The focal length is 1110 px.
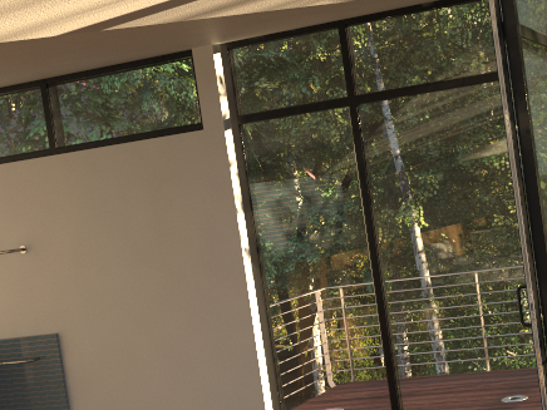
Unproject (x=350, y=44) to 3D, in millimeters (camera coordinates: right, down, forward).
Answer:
(459, -944, 6565)

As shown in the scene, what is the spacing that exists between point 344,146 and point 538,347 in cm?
259

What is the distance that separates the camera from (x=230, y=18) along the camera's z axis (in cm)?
512

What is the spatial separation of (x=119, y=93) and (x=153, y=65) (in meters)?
0.30

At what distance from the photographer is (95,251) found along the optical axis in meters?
7.29

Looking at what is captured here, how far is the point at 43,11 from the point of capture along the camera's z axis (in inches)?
166

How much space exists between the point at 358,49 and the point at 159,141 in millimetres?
1392

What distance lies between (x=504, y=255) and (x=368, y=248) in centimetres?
84

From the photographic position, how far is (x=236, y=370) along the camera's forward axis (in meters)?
6.90

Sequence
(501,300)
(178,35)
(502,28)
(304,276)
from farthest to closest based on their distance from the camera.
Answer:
(304,276), (501,300), (178,35), (502,28)

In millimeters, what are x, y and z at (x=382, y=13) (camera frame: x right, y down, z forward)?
(635, -1114, 6464)

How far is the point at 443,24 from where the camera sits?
6.32 metres

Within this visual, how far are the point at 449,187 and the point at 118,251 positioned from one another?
2.21 m

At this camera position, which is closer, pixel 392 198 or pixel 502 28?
pixel 502 28

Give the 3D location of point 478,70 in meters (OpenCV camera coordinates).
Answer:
(1.16, -0.76, 6.24)

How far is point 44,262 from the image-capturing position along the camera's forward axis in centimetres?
746

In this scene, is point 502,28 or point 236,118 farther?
point 236,118

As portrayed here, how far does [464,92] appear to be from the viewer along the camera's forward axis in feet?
20.6

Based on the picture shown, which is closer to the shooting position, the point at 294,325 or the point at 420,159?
the point at 420,159

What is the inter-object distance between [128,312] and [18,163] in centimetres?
124

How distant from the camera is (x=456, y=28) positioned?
6.28 m

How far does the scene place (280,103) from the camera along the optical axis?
6.78 meters

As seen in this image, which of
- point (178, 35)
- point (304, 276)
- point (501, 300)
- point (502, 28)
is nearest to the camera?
point (502, 28)
